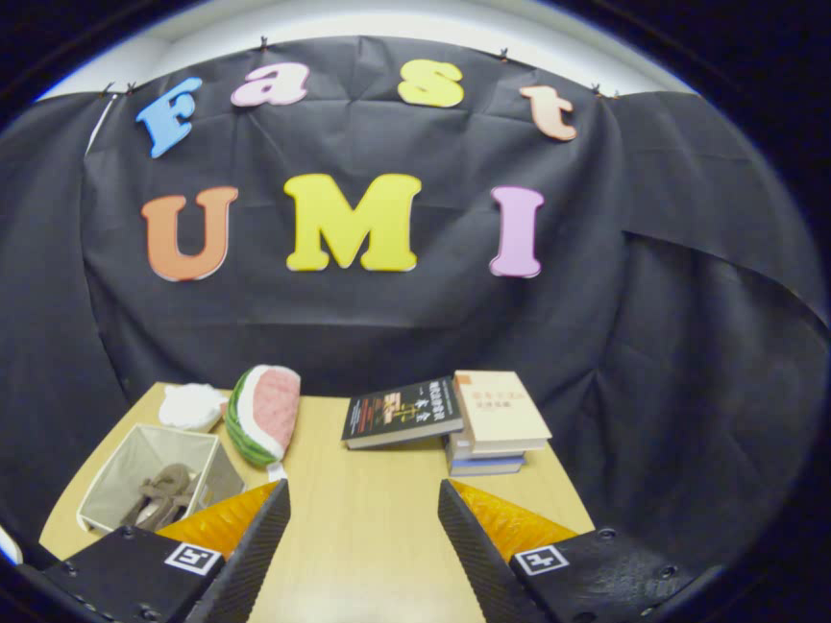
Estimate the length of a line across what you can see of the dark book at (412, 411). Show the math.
Physical size: about 25.7 cm
Opposite edges: (344, 424), (459, 403)
Size in the image = sqrt((459 - 344)^2 + (424 - 403)^2) = 117 px
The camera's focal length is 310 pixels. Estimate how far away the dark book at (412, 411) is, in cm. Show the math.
Depth = focal length * physical size / size in the image = 310 * 25.7 / 117 = 68.1 cm
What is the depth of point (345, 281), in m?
0.825
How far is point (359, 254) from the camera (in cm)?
79.5
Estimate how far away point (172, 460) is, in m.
0.475
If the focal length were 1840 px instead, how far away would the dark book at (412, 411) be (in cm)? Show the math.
Depth = focal length * physical size / size in the image = 1840 * 25.7 / 117 = 404.2 cm
